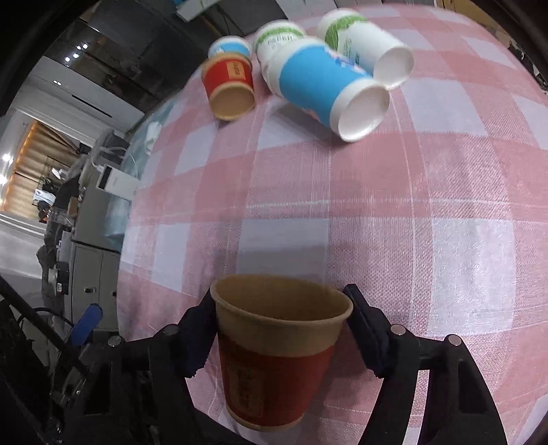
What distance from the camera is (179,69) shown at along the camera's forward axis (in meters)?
1.214

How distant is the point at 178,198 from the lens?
9.52 inches

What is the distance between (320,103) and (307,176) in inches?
2.32

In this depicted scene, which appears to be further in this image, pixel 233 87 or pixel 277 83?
pixel 233 87

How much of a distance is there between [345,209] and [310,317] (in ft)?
0.250

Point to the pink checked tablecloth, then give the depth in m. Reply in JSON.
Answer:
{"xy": [394, 212], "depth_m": 0.124}

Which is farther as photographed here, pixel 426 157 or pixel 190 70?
pixel 190 70

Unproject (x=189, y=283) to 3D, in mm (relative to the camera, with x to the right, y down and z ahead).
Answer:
(-96, 49, 196)

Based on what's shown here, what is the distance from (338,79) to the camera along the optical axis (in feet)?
0.342

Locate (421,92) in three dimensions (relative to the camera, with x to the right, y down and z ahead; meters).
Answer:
(0.127, -0.132, 0.127)

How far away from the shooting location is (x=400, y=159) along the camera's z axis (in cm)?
12.9

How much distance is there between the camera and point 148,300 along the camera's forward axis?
23.0cm

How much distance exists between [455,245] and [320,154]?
0.403 ft

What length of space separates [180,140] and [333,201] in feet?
0.917

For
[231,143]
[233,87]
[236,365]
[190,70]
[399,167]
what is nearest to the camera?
[236,365]

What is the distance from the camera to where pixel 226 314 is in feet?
0.248

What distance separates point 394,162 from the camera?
131mm

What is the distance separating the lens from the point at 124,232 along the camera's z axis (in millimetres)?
549
